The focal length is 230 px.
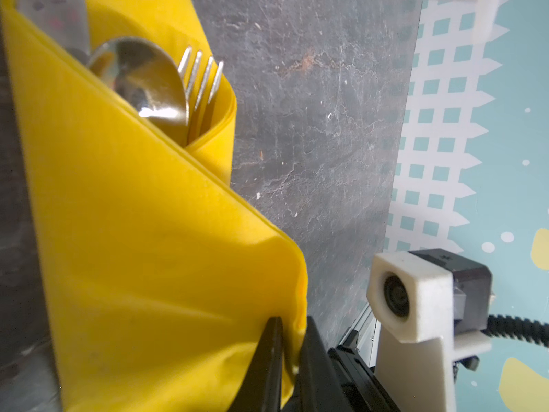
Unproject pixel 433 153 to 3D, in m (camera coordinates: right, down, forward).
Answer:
(0.368, -0.112, 0.501)

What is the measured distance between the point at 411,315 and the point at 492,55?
602mm

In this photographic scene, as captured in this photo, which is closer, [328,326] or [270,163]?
[270,163]

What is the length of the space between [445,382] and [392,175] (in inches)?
18.06

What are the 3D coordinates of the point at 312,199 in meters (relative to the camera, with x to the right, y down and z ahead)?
(0.037, -0.006, 0.215)

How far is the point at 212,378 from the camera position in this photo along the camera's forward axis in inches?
4.20

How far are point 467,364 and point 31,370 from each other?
0.186m

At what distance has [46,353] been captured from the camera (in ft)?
0.277

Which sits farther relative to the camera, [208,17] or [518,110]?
[518,110]

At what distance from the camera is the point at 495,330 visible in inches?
4.36

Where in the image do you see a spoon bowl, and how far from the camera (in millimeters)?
[142, 81], 78 millimeters

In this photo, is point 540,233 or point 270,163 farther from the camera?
point 540,233

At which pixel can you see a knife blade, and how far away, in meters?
(59, 25), 0.071 meters

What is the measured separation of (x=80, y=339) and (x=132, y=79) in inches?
3.30

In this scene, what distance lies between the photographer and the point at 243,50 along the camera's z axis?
0.124 meters

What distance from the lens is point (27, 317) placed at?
0.259 feet

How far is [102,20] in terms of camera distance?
0.077 m

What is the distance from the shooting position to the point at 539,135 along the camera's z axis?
0.392 meters

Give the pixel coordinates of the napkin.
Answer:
(135, 232)

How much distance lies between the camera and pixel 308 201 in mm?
208
